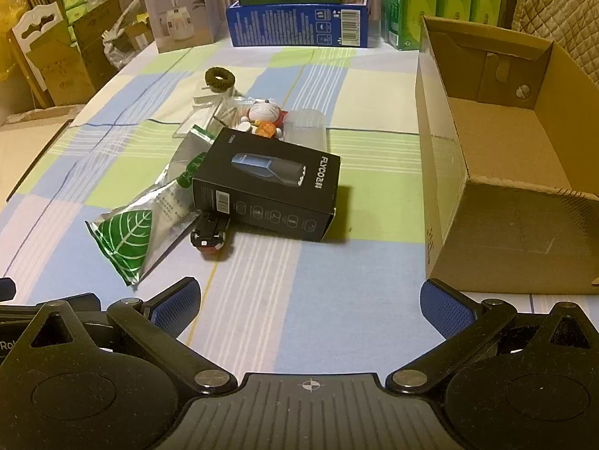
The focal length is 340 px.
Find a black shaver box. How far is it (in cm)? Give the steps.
Pixel: (271, 191)
Endpoints: (199, 166), (335, 202)
Apparent span = sqrt((335 - 199)^2 + (202 - 166)^2) = 141 px
Physical span: about 12.6 cm
Depth = focal length * physical span / apparent span = 340 * 12.6 / 141 = 30.4 cm
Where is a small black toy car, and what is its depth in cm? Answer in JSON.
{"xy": [209, 236], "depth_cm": 29.7}
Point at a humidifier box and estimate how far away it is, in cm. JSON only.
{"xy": [181, 8], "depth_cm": 58.9}
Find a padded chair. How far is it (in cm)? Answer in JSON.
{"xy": [573, 19], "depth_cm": 52.7}
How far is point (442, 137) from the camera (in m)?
0.254
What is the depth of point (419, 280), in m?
0.280
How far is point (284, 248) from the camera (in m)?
0.310
